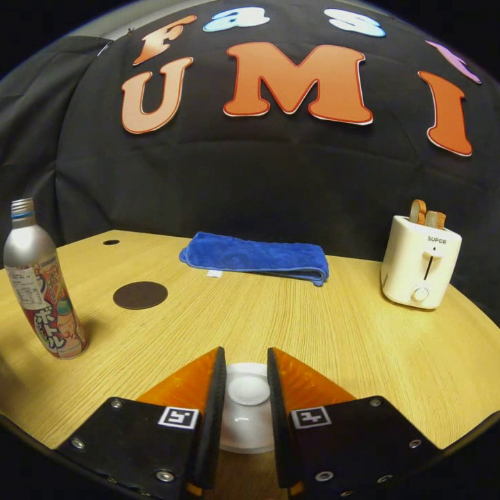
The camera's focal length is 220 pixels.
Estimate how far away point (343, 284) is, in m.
0.420
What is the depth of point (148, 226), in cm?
66.4
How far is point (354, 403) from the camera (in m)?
0.066
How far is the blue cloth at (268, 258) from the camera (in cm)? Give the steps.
Physical span: about 32.6 cm
Endpoints: (187, 246), (328, 267)
Span in the image = sqrt((328 - 187)^2 + (267 - 246)^2) = 143 px
Depth = focal length * physical span / span in the image = 220 * 32.6 / 143 = 50.2 cm
